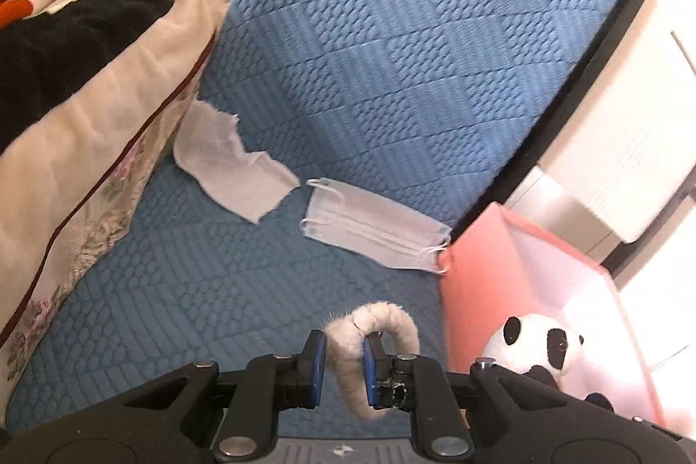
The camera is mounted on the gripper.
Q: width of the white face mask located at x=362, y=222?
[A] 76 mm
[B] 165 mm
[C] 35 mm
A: [A] 76 mm
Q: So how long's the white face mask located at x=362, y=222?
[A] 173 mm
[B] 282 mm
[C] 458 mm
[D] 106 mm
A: [A] 173 mm
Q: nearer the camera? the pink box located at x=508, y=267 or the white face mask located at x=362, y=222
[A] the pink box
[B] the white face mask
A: [A] the pink box
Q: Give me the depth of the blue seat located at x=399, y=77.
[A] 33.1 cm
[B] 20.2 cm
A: [A] 33.1 cm
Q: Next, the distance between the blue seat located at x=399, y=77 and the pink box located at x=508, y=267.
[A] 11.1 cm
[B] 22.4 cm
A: [B] 22.4 cm
